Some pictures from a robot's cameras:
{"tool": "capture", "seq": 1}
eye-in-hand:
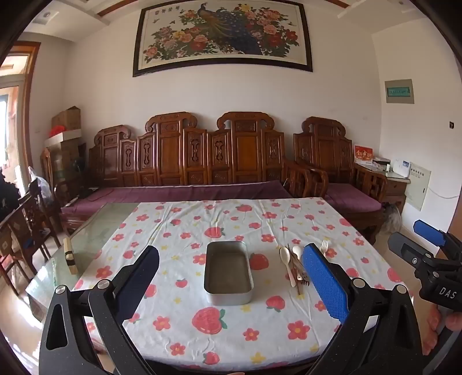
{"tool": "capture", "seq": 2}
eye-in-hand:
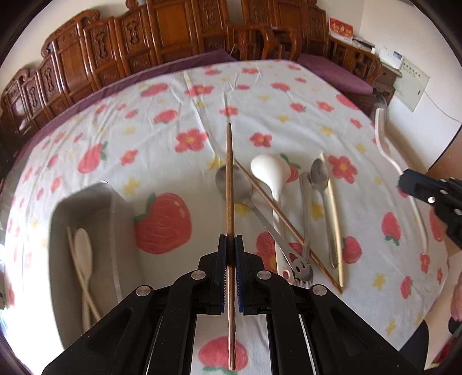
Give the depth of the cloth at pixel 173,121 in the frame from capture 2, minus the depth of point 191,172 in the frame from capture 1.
-1.273 m
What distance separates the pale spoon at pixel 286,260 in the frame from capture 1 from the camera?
0.526 m
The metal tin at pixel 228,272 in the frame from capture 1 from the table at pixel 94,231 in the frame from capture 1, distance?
0.663 m
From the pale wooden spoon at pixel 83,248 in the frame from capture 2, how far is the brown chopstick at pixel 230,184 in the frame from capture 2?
0.196 m
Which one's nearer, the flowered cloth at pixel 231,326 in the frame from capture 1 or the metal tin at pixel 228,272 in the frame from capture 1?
The flowered cloth
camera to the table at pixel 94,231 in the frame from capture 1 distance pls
0.655 m
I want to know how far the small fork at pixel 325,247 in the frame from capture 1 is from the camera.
0.563 m
